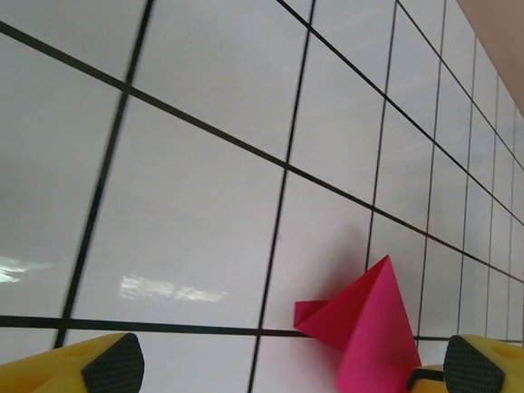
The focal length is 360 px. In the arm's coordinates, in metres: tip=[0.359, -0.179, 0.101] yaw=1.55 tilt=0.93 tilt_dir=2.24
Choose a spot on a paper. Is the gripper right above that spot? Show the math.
Paper: pixel (363, 322)
Going straight down, the gripper lands at: (142, 308)
Gap right in the picture ≈ 0.117 m
Gap up in the picture ≈ -0.018 m
Picture right, in the arm's axes = (cos(yaw), sin(yaw)) = (cos(1.55), sin(1.55)) = (0.021, 1.000)
Picture up, in the arm's axes = (-sin(yaw), cos(yaw)) = (-1.000, 0.021)
Move = gap right · picture right + gap up · picture up = 0.117 · (0.021, 1.000) + (-0.018) · (-1.000, 0.021) = (0.020, 0.117) m
Goal = tip + move = (0.359, -0.179) + (0.020, 0.117) = (0.379, -0.062) m
Distance to move = √(0.020² + 0.117²) = 0.119 m
Lined up (within 0.02 m)? 0.119 ≥ 0.02, so no
